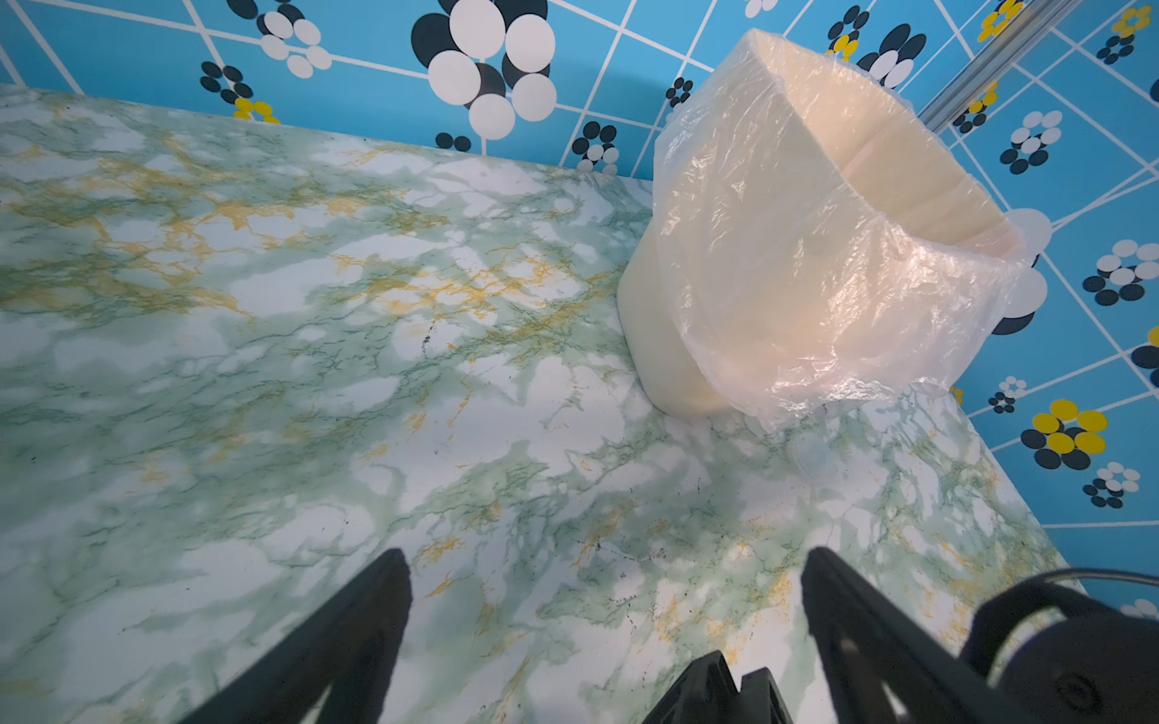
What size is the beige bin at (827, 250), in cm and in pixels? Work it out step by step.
Real span ~ 25.7 cm
Edges: (655, 155), (946, 388)
Span in pixels = sqrt((946 - 655)**2 + (388 - 155)**2) = 373 px
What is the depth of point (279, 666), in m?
0.06
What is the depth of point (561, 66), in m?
0.48
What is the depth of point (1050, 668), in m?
0.10
